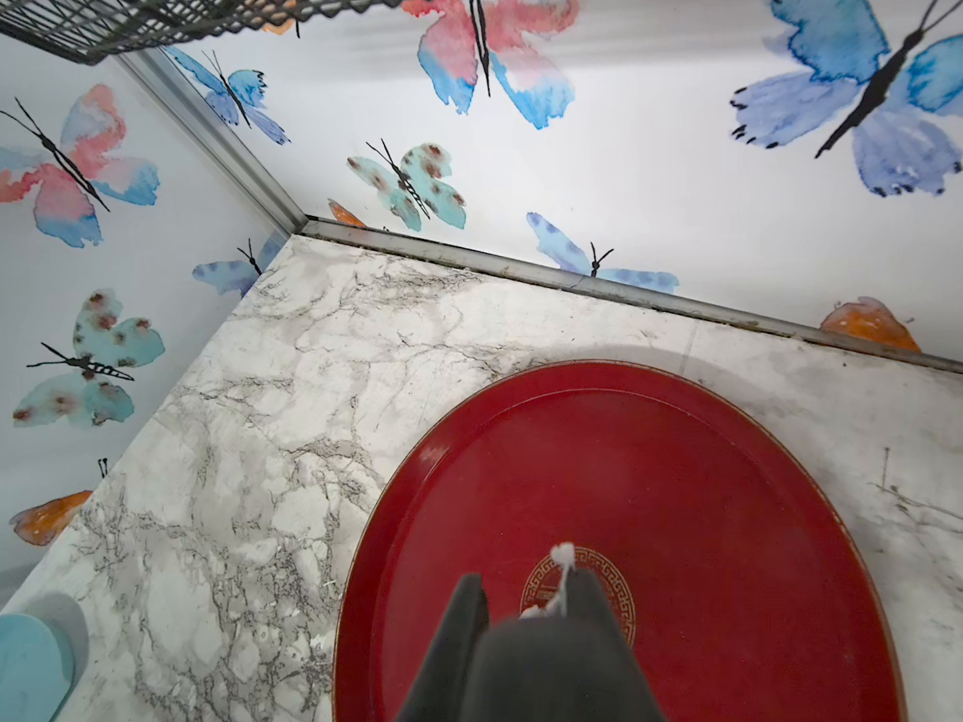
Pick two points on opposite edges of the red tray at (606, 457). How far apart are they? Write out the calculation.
True span: about 29.8 cm
Opposite edges: (356, 554), (858, 554)
Span in the image = 858 - 356 = 502 px
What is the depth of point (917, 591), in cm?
22.7
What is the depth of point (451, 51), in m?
0.30
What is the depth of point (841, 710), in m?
0.21
